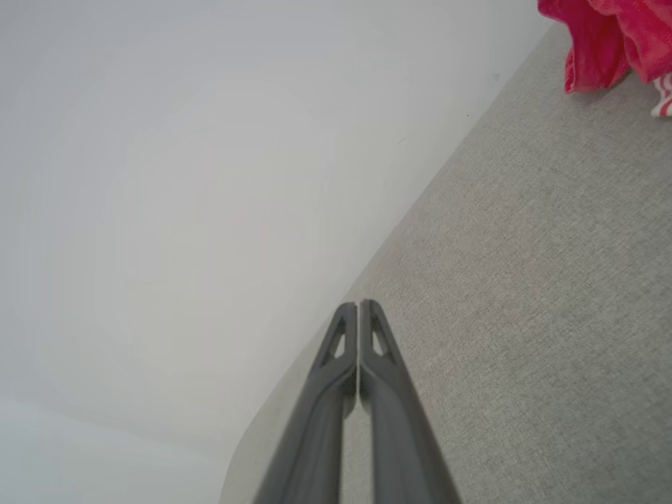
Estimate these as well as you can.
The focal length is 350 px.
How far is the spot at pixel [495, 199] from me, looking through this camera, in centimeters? 26.2 centimeters.
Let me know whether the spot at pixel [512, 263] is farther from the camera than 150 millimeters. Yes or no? Yes.
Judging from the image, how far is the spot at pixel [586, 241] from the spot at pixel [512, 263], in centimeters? 4.6 centimeters.
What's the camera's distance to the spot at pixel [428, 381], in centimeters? 23.6 centimeters.
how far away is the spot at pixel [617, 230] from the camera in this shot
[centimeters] 16.6 centimeters.
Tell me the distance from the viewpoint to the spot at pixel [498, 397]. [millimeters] 186 millimeters.
